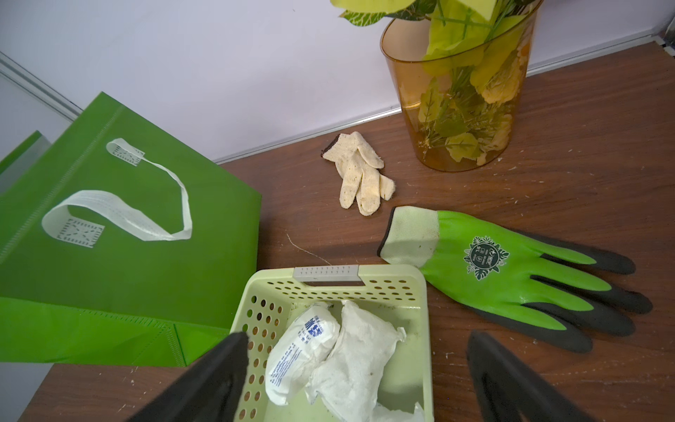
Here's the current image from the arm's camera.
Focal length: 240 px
<question>Going to the knit glove at (507, 273) after the beige glove at (352, 155), would the gripper head left or right?</question>
<answer>right</answer>
<question>If the beige glove at (352, 155) slides left in the image, does the sideways gap between it and the knit glove at (507, 273) get smaller?</question>
<answer>no</answer>
<question>Scrolling through this picture from its lower end, which of the knit glove at (507, 273) or the beige glove at (352, 155) do you come across first?</question>
<answer>the knit glove</answer>
